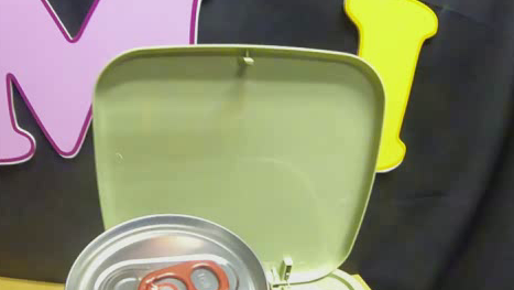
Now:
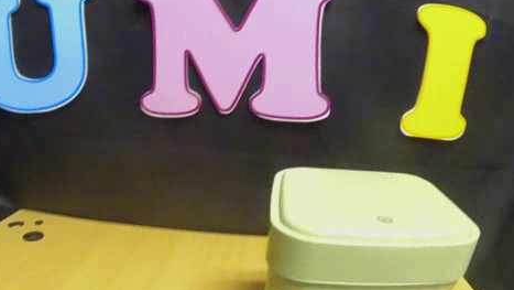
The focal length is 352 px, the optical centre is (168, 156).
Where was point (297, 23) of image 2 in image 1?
[162, 24]
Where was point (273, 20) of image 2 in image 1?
[125, 21]
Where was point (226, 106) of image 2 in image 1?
[68, 148]
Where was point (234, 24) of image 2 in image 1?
[71, 32]
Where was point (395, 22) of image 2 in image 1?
[310, 20]
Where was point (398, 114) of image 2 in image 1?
hidden
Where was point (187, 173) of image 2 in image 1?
[35, 228]
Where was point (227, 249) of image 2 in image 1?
out of view
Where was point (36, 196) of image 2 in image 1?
out of view
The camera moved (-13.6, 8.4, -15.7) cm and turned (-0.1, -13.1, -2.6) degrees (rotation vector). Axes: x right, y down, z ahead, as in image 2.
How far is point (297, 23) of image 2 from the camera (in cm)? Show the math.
Same point in image 1: (162, 24)
Lens distortion: too large to triangulate
Depth ≈ 54.0 cm
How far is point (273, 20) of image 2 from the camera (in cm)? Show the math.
Same point in image 1: (125, 21)
Lens distortion: too large to triangulate
Depth ≈ 54.8 cm
